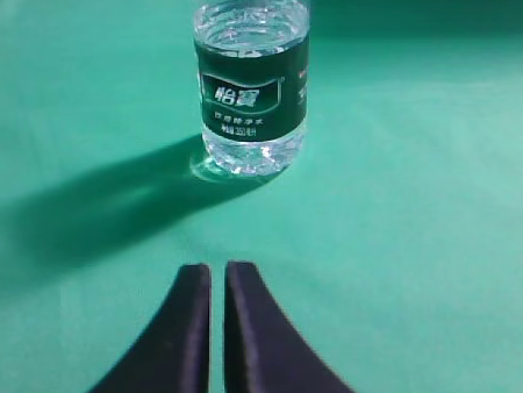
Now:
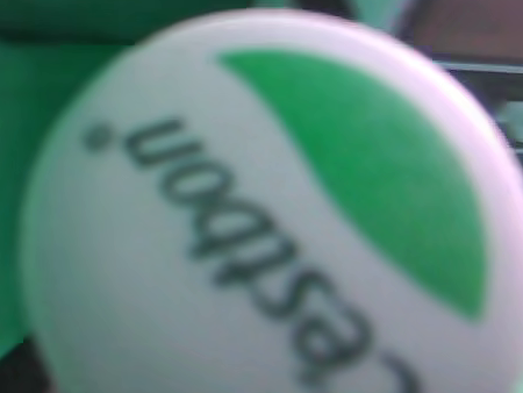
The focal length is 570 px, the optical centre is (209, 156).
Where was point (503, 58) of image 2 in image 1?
out of view
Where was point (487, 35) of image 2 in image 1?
out of view
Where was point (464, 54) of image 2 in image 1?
out of view
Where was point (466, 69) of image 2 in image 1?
out of view
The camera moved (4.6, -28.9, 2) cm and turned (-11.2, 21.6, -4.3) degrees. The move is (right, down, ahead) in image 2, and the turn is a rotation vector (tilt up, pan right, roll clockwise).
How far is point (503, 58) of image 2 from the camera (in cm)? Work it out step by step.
Match in image 1: out of view, so can't triangulate
Depth by eye: about 38.9 cm
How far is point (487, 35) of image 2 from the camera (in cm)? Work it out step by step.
Match in image 1: out of view, so can't triangulate
Depth by eye: about 37.1 cm
